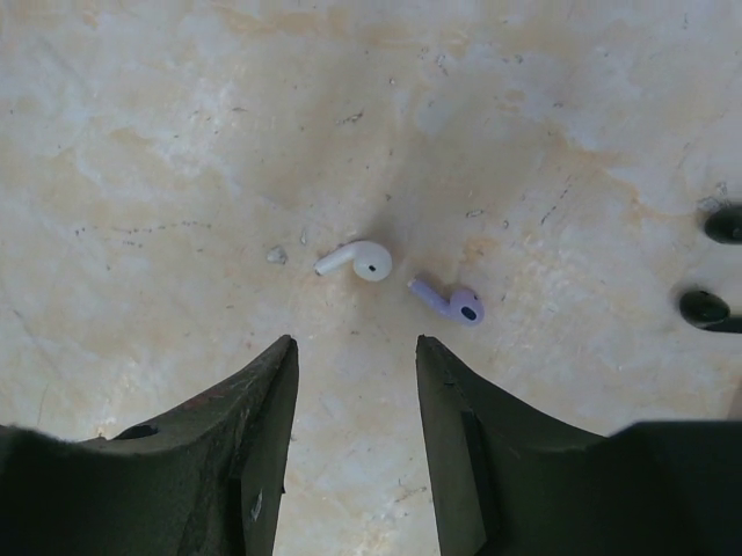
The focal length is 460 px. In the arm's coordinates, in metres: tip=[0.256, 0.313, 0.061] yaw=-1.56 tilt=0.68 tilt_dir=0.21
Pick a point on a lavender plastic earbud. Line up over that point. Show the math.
Lavender plastic earbud: at (465, 307)
Spot straight below the gripper: (378, 305)
Error right in the image: about 0.036 m
Error up in the image: about 0.005 m
Image right, in the arm's axes = (cos(yaw), sin(yaw)) = (cos(-1.56), sin(-1.56)) = (0.011, -1.000)
Image up, in the arm's axes = (-sin(yaw), cos(yaw)) = (1.000, 0.011)
Move = error right * image right + error up * image up = 0.036 * (0.011, -1.000) + 0.005 * (1.000, 0.011) = (0.005, -0.036) m
Target = tip + move = (0.256, 0.313) + (0.005, -0.036) = (0.261, 0.277) m
Length of the move = sqrt(0.005^2 + (-0.036)^2) = 0.036 m
Lined up before moving (within 0.02 m)? 0.036 >= 0.02, so no
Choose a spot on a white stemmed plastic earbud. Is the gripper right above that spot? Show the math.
White stemmed plastic earbud: at (372, 260)
Spot straight below the gripper: (378, 305)
Error right in the image: about -0.001 m
Error up in the image: about 0.021 m
Image right, in the arm's axes = (cos(yaw), sin(yaw)) = (cos(-1.56), sin(-1.56)) = (0.011, -1.000)
Image up, in the arm's axes = (-sin(yaw), cos(yaw)) = (1.000, 0.011)
Move = error right * image right + error up * image up = -0.001 * (0.011, -1.000) + 0.021 * (1.000, 0.011) = (0.021, 0.001) m
Target = tip + move = (0.256, 0.313) + (0.021, 0.001) = (0.277, 0.314) m
Length of the move = sqrt(0.021^2 + 0.001^2) = 0.021 m
Lined up (within 0.02 m)? 0.021 >= 0.02, so no
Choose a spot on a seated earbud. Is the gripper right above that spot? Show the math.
Seated earbud: at (704, 309)
Spot straight below the gripper: (378, 305)
Error right in the image: about 0.124 m
Error up in the image: about 0.007 m
Image right, in the arm's axes = (cos(yaw), sin(yaw)) = (cos(-1.56), sin(-1.56)) = (0.011, -1.000)
Image up, in the arm's axes = (-sin(yaw), cos(yaw)) = (1.000, 0.011)
Move = error right * image right + error up * image up = 0.124 * (0.011, -1.000) + 0.007 * (1.000, 0.011) = (0.008, -0.124) m
Target = tip + move = (0.256, 0.313) + (0.008, -0.124) = (0.264, 0.189) m
Length of the move = sqrt(0.008^2 + (-0.124)^2) = 0.124 m
Lined up (within 0.02 m)? 0.124 >= 0.02, so no
